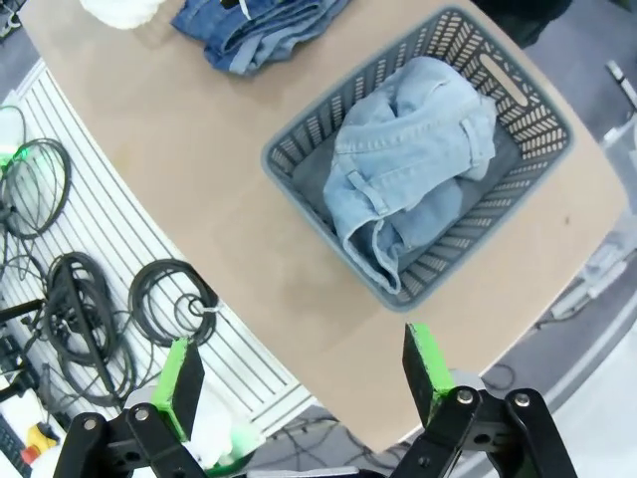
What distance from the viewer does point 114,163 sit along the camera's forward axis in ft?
1.611

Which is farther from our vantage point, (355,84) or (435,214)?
(435,214)

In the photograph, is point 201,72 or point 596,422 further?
point 596,422

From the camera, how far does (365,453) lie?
1400mm

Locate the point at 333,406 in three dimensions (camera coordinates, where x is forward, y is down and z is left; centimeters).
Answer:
(49.0, 23.0, -2.2)

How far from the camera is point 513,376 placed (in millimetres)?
1356

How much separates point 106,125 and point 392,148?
1.472 feet

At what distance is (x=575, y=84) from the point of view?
1.268 m

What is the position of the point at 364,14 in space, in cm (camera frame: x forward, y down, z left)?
(46.2, -34.8, -6.9)

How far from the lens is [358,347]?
483mm

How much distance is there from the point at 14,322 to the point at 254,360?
25.57 inches

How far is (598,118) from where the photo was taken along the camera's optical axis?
1.272 meters

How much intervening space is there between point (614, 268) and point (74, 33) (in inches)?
80.51

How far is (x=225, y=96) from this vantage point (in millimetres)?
478

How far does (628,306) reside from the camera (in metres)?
1.298

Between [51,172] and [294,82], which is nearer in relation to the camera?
[294,82]

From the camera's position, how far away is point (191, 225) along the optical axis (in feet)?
1.600

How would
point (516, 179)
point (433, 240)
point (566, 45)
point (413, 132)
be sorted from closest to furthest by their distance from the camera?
point (413, 132) → point (516, 179) → point (433, 240) → point (566, 45)

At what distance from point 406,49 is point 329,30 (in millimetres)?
148

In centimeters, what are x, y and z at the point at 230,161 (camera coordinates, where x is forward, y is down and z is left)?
(48.2, -11.8, 12.2)

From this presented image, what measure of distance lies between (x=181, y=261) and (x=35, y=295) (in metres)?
0.421

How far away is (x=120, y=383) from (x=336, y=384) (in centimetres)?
48.2

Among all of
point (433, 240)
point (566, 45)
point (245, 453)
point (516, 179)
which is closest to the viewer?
point (516, 179)
